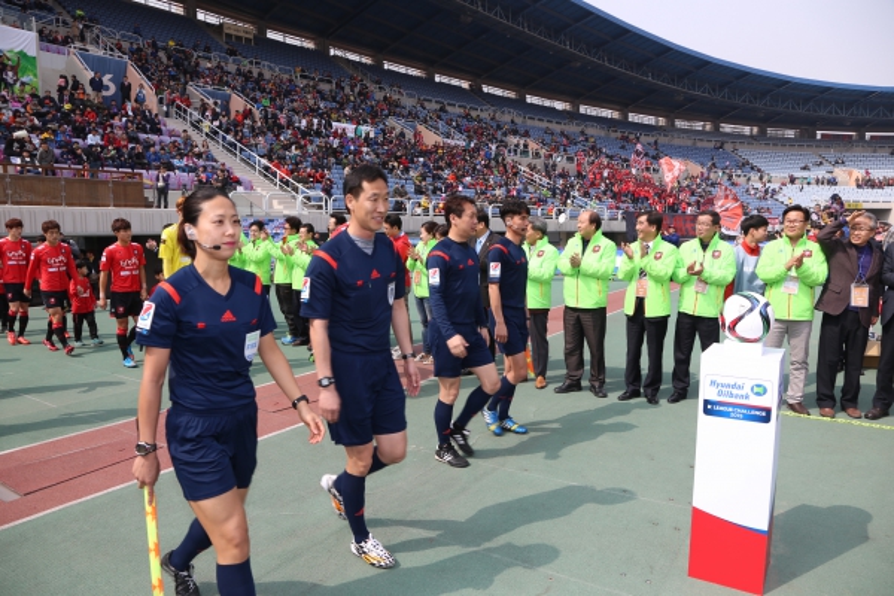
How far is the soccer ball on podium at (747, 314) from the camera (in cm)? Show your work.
Opposite edges: (719, 317), (774, 317)
True size ≈ 27.6 cm
Size in pixels = 774 - 719 = 55 px
Focal length ≈ 580 px
Depth = focal length × true size / size in pixels = 580 × 27.6 / 55 = 291.1 cm
